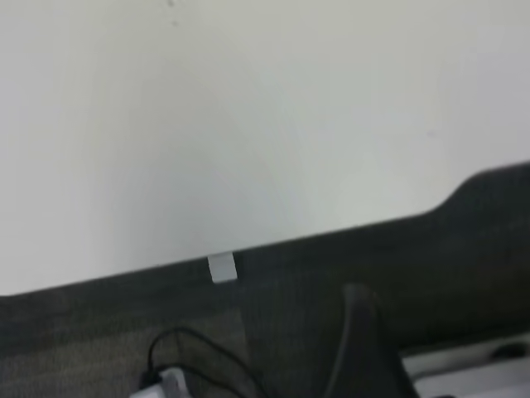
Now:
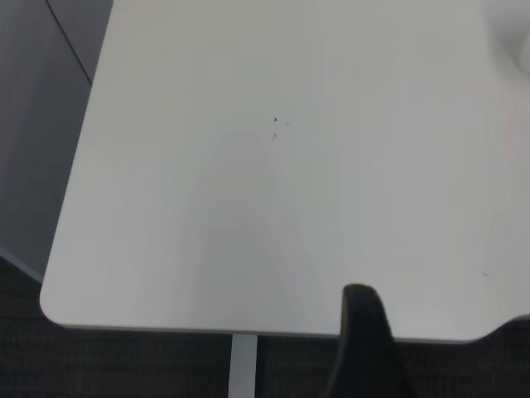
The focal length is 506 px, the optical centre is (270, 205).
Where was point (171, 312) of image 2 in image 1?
[116, 256]
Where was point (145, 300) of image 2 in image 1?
[85, 251]
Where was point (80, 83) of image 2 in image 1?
out of view
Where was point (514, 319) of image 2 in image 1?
[468, 178]
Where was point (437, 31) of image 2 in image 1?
out of view
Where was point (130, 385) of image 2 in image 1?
[113, 286]
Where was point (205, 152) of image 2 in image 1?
[101, 64]
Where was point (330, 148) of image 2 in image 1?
[245, 27]
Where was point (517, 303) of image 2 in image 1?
[468, 161]
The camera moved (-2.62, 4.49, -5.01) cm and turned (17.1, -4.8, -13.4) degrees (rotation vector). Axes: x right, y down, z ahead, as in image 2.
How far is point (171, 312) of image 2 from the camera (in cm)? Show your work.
Match in image 1: (116, 256)
Lens distortion: small
Corrected for the turn = (116, 256) rotated by (-17.1, 4.8, 13.4) degrees = (127, 378)
Parallax in y = 378 - 312 = 66 px
Pixels from centre = 378 - 205 = 173 px
Depth = (focal length * move down - pixels from centre * move ahead) / parallax = (506 * 4.49 - 173 * (-5.01)) / 66 = (2271.94 - (-866.73)) / 66 = 3138.67 / 66 = 47.6 cm
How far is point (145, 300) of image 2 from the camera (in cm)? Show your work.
Match in image 1: (85, 251)
Lens distortion: small
Corrected for the turn = (85, 251) rotated by (-17.1, 4.8, 13.4) degrees = (98, 365)
Parallax in y = 365 - 300 = 65 px
Pixels from centre = 365 - 205 = 160 px
Depth = (focal length * move down - pixels from centre * move ahead) / parallax = (506 * 4.49 - 160 * (-5.01)) / 65 = (2271.94 - (-801.6)) / 65 = 3073.54 / 65 = 47.3 cm
